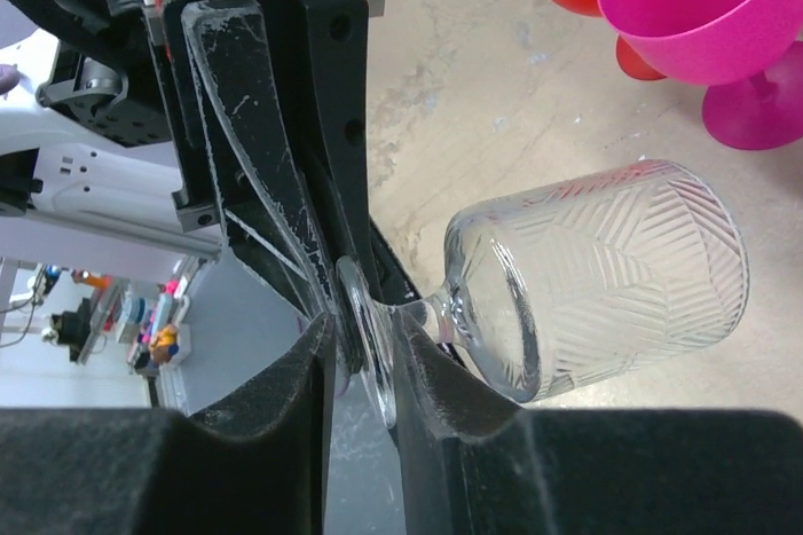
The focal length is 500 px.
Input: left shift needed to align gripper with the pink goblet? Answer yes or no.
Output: No
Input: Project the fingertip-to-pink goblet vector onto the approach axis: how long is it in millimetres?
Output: 134 mm more.
